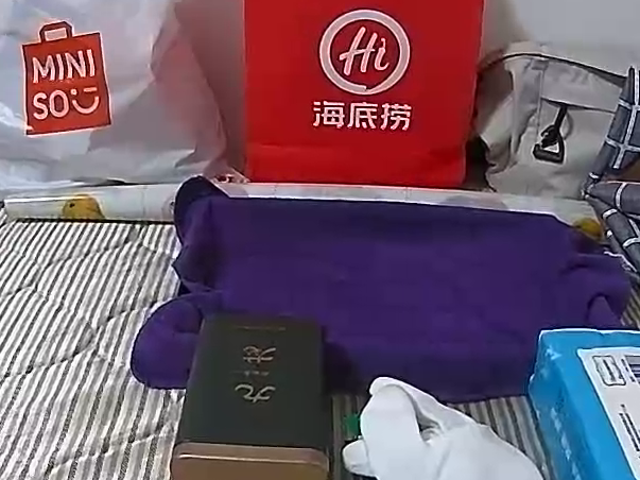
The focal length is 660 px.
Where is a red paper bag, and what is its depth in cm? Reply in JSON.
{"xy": [366, 56], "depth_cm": 58.7}
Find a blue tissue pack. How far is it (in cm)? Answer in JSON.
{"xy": [632, 428], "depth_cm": 34.4}
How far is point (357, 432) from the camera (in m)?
0.42
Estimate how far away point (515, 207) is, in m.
0.61
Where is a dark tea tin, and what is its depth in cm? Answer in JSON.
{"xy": [255, 417], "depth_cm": 33.7}
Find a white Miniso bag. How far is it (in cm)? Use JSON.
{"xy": [85, 46], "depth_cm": 52.3}
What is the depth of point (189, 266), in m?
0.50
